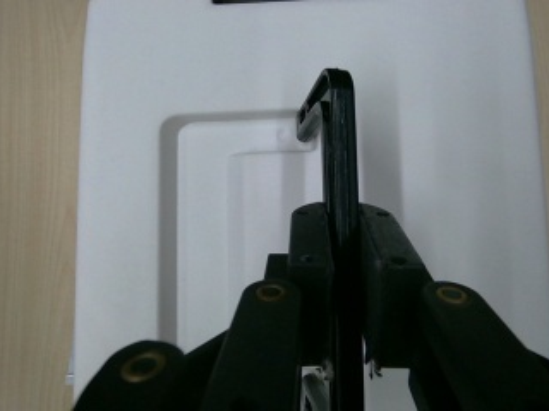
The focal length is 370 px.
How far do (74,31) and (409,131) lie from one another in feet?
0.97

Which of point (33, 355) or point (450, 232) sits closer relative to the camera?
point (450, 232)

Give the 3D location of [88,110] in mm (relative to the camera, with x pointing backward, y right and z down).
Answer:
(-147, -71, -36)

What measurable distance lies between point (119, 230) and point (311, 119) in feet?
0.27

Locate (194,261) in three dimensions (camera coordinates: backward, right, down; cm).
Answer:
(-14.2, -3.0, 2.1)

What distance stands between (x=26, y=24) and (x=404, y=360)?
0.38 meters

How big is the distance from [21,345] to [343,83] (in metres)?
0.33

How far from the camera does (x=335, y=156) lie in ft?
0.30

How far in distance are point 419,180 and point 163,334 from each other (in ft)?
0.35

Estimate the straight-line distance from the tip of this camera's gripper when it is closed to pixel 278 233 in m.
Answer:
0.03

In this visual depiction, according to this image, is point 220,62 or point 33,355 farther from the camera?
point 33,355

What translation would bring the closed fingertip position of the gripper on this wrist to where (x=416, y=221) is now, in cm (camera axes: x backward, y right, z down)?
(-1.8, 3.4, -0.3)

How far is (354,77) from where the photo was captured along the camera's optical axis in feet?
0.45

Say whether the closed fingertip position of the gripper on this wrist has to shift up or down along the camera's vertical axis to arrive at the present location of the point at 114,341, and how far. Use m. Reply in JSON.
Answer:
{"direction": "down", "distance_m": 0.041}

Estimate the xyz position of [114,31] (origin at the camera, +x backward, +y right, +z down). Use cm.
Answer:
(-14.9, -6.2, -6.8)

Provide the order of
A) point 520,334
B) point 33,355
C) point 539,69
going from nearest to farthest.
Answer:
1. point 520,334
2. point 539,69
3. point 33,355

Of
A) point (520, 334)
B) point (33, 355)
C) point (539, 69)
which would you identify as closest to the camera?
point (520, 334)

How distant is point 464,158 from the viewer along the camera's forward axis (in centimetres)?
12.9

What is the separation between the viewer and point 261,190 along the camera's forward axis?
0.462 ft

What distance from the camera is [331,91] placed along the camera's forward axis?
92mm

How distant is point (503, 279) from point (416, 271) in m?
0.08

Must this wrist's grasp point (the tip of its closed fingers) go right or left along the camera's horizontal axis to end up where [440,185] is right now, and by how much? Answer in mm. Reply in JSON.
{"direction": "right", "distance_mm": 42}

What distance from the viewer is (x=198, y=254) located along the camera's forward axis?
14.2cm

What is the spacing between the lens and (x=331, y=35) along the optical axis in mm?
139

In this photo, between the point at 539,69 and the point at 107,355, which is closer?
the point at 107,355

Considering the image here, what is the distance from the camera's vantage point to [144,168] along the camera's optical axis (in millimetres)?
143

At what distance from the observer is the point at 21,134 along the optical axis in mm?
309
